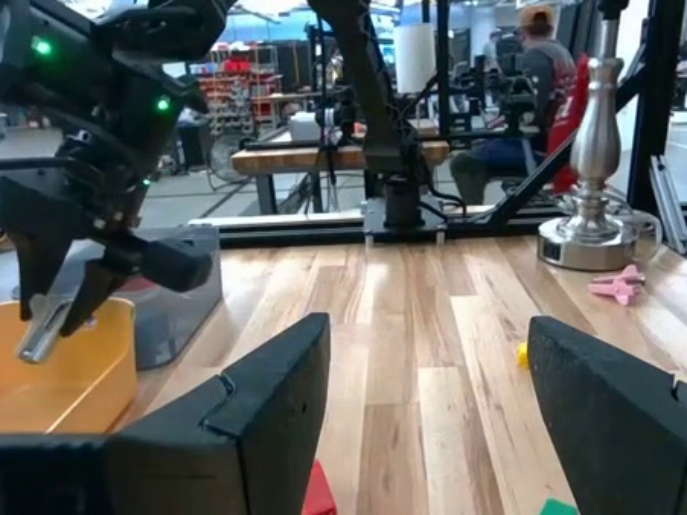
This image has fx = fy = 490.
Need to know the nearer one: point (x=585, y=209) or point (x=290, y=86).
point (x=585, y=209)
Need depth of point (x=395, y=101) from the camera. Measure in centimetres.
69.0 cm
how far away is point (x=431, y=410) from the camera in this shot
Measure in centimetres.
40.4 cm
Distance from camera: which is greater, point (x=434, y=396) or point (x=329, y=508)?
point (x=434, y=396)
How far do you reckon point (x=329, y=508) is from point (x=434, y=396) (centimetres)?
14.7 cm
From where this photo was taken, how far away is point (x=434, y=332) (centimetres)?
52.4 cm
